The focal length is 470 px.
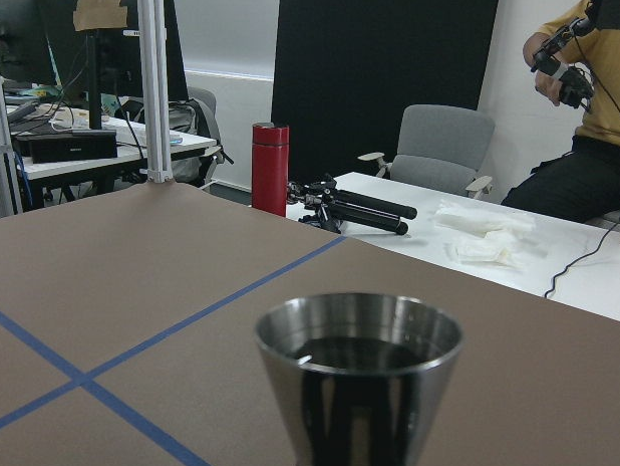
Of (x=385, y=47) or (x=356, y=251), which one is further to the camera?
(x=385, y=47)

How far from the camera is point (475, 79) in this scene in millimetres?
2187

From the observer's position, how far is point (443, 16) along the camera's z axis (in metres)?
2.177

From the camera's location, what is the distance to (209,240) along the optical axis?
2.063 ft

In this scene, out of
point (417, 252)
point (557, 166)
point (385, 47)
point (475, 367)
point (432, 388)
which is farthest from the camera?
point (385, 47)

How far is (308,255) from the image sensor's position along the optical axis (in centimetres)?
60.5

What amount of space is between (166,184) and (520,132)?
1918mm

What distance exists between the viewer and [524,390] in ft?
1.269

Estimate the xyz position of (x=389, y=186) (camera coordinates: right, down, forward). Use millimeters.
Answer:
(225, -132, 1315)

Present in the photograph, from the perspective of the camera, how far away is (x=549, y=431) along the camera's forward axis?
34.5 cm

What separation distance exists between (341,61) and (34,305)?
2304 millimetres

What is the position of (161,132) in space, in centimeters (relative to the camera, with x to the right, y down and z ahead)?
(-25.5, -17.3, 80.3)

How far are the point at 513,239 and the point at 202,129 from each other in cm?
162.5

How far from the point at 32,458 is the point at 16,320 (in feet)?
0.585

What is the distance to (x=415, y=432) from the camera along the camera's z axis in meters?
0.194

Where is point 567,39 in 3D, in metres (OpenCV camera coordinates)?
(0.630, -0.473, 1.132)

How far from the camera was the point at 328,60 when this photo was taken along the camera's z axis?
99.69 inches

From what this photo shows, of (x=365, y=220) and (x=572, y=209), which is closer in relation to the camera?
(x=365, y=220)

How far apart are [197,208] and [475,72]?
1869 mm

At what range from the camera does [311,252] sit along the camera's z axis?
61.5cm

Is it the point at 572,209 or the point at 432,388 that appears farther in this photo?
the point at 572,209

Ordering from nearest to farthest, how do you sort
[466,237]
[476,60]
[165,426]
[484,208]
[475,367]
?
[165,426] → [475,367] → [466,237] → [484,208] → [476,60]

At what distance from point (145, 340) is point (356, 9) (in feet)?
7.705
